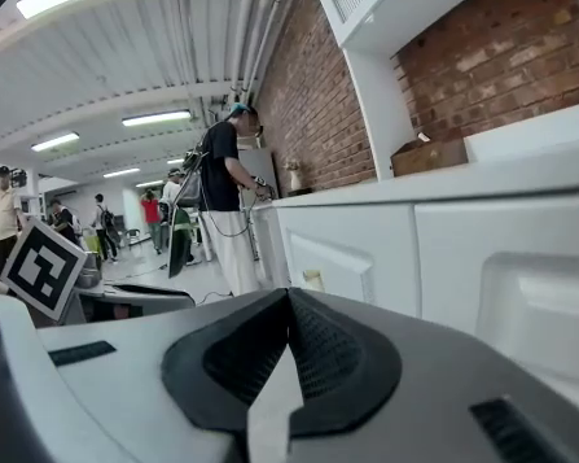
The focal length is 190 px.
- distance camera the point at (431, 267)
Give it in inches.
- Approximately 4.7 in.
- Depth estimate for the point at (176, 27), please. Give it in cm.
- Approximately 130.2 cm.
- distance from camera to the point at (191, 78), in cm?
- Approximately 232.8 cm.
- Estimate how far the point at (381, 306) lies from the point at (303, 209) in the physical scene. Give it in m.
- Approximately 0.187 m.
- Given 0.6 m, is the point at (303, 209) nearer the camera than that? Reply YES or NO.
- YES.
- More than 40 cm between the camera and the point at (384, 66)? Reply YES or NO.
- YES.
